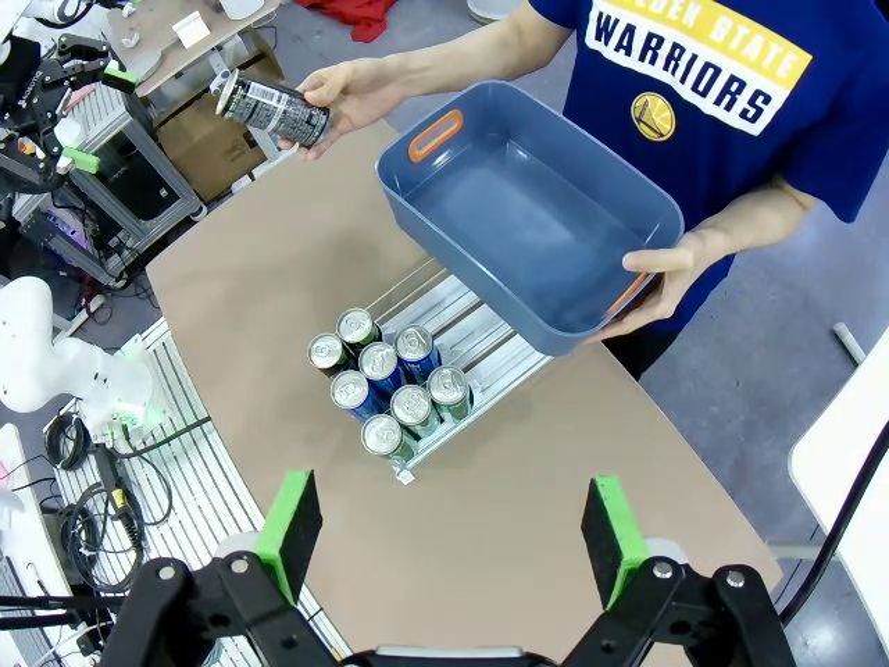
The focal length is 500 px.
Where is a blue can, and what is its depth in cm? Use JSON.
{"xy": [414, 346], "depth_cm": 65.1}
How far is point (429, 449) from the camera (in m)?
0.74
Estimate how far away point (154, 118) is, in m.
1.82
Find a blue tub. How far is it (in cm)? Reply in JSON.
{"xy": [507, 193], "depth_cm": 58.6}
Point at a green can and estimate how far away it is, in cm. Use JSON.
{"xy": [449, 388], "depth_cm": 62.8}
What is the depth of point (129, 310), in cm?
196.3
